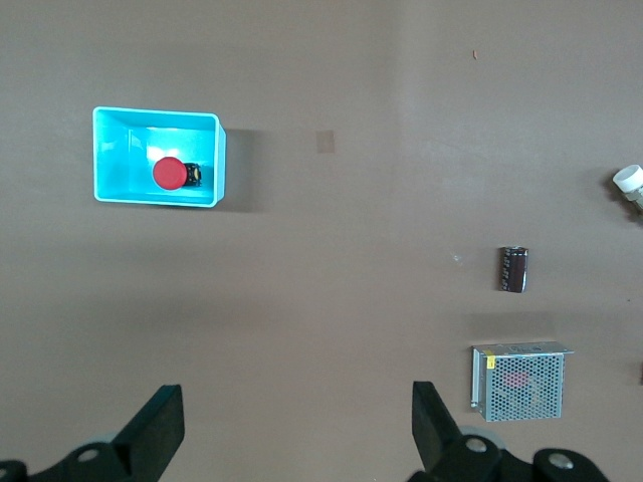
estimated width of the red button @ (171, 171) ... 1.5 in
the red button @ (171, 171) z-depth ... 17.6 in
